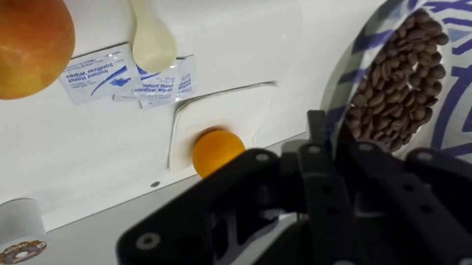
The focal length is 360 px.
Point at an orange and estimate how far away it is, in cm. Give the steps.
Pixel: (219, 145)
Endpoints: (193, 164), (235, 135)
Size in pixels = sqrt((235 - 193)**2 + (164 - 135)**2) = 51 px
Real size ~ 5.9 cm
Depth = focal length * real size / size in pixels = 360 * 5.9 / 51 = 41.6 cm
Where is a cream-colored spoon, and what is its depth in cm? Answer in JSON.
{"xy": [154, 40], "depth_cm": 28.6}
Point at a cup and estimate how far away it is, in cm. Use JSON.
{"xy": [20, 243], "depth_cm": 32.1}
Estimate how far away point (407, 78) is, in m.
0.190
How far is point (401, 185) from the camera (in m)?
0.099
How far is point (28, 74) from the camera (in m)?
0.189
